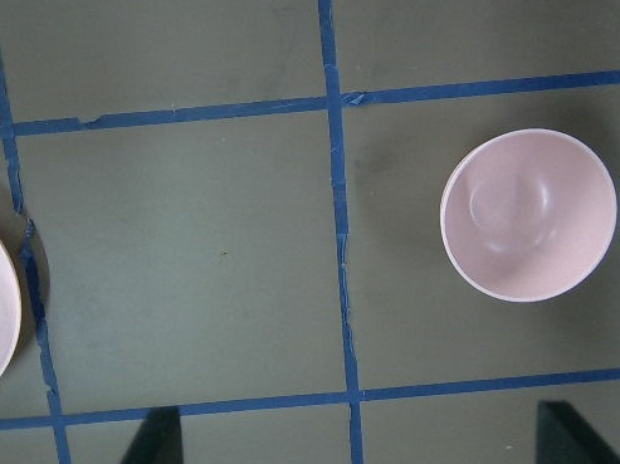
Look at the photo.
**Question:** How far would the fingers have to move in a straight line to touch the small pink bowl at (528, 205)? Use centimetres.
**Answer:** Around 31.9cm to the small pink bowl at (528, 205).

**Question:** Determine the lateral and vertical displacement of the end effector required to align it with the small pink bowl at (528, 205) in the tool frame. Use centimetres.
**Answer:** It's 14.7cm right and 3.1cm up in the gripper's frame.

